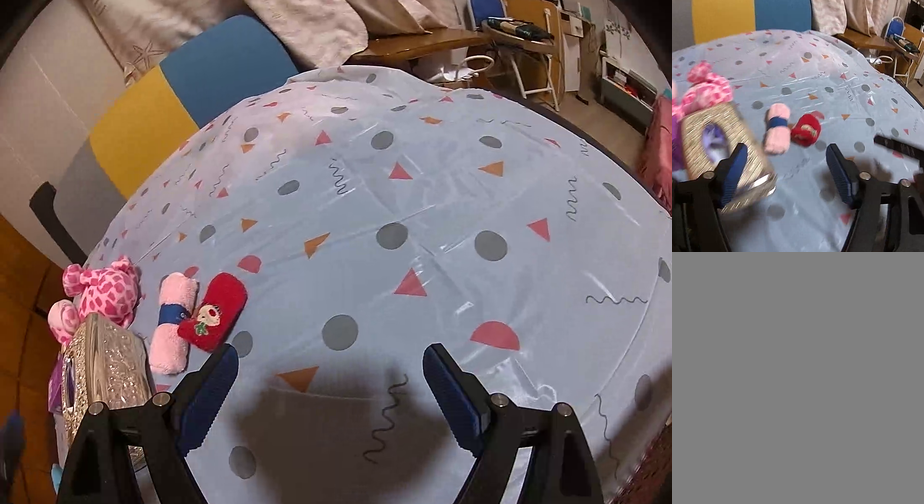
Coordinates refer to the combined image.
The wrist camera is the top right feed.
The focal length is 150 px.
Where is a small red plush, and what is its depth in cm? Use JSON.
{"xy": [806, 132], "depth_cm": 30.9}
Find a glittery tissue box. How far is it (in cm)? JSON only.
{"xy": [724, 142], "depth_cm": 19.7}
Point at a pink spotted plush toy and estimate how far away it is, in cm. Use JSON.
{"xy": [700, 90], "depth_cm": 23.8}
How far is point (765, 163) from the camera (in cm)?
18.9
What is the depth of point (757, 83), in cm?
47.1
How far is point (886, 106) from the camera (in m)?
0.432
